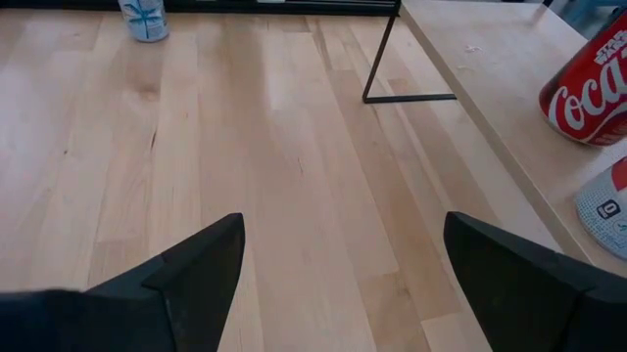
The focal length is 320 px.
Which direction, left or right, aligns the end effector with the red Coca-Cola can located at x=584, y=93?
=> right
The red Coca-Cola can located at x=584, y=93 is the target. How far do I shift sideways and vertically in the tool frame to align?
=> right 17.4cm and up 3.2cm
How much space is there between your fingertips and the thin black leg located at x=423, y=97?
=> 42.6cm
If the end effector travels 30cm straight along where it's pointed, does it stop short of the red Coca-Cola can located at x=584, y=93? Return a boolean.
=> false
